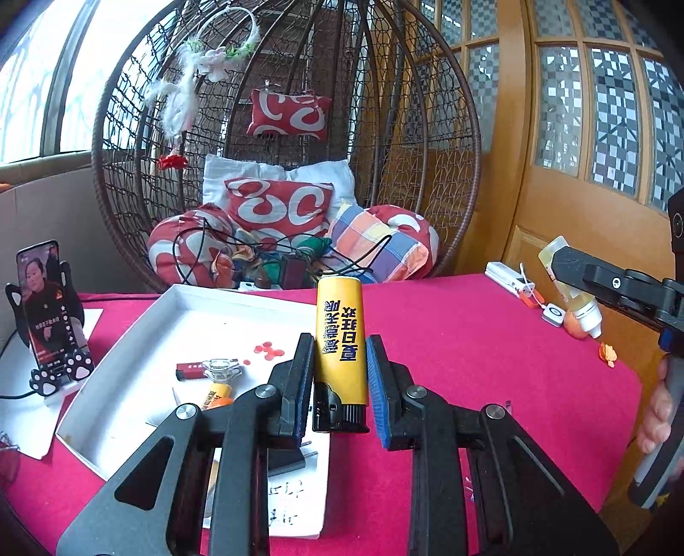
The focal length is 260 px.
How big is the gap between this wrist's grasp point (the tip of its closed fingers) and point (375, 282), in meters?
0.430

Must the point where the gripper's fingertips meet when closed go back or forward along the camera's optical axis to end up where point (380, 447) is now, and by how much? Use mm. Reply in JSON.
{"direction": "forward", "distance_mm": 93}

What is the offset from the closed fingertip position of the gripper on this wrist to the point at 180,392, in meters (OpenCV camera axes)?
(-0.175, 0.091, 0.102)

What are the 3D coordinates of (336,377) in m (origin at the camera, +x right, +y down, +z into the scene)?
(-0.001, 0.041, 0.104)

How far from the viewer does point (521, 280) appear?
1.896ft

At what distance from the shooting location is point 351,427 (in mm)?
94

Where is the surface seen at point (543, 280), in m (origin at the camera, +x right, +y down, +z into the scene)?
(0.570, 0.004, 0.568)

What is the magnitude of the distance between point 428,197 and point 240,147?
72.3 centimetres

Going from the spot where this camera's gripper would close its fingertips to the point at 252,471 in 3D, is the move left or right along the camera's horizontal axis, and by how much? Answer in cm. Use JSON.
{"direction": "left", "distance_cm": 2.0}

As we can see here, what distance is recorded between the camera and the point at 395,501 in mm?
167

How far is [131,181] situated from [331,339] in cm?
65.1

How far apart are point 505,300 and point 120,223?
872 mm

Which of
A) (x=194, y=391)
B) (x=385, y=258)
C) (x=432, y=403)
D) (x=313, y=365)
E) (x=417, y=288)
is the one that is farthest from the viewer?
(x=385, y=258)

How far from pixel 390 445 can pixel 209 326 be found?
34.8 centimetres

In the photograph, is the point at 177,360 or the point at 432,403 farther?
the point at 177,360

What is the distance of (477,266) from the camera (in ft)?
2.542

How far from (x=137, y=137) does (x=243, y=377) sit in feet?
2.084

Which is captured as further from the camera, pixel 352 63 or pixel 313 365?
pixel 352 63

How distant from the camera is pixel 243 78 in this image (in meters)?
0.700

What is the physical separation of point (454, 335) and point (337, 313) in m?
0.362

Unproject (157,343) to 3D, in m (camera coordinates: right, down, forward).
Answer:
(-0.247, 0.087, 0.288)

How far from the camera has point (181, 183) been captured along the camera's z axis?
68.3 cm

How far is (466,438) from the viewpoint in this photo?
0.206 ft

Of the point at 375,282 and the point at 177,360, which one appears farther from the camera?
the point at 375,282

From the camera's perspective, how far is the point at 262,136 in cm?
90.4

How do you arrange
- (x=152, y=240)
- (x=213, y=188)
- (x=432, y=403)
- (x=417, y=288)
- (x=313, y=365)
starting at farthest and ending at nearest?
(x=213, y=188)
(x=417, y=288)
(x=152, y=240)
(x=313, y=365)
(x=432, y=403)

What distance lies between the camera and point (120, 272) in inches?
25.53
